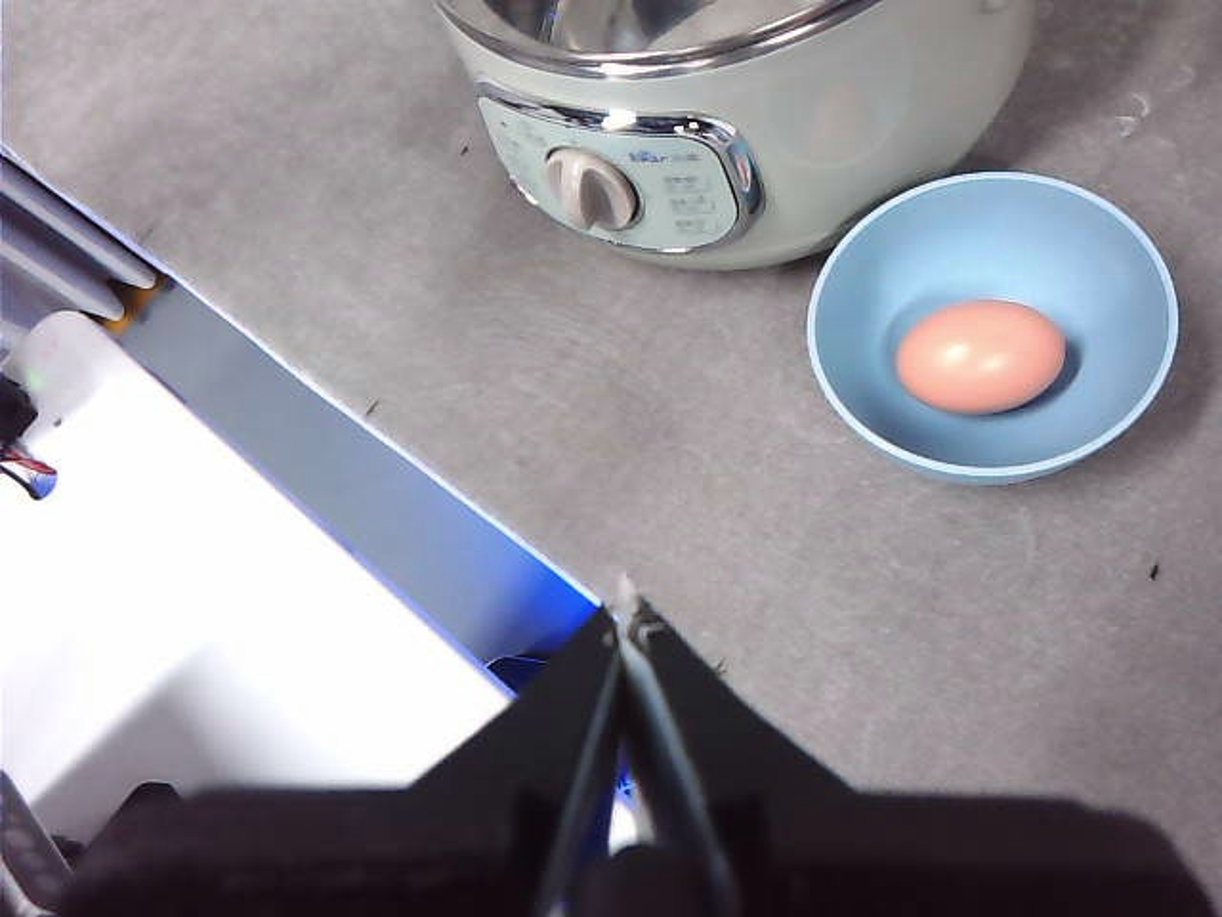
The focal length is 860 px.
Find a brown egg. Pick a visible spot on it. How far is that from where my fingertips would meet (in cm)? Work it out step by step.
Where the fingertips would meet: at (625, 621), depth ≈ 13.4 cm
Brown egg: at (978, 356), depth ≈ 32.1 cm
Forward = object depth − fingertip depth = 32.1 − 13.4 = 18.7 cm
Right of the fingertips ≈ 13.1 cm
Down from the fingertips ≈ -6.3 cm
Total distance = √(forward² + right² + down²) = √(18.7² + 13.1² + (-6.3)²) = 23.7 cm
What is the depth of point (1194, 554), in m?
0.31
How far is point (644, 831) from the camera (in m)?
0.11
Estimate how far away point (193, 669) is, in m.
0.42
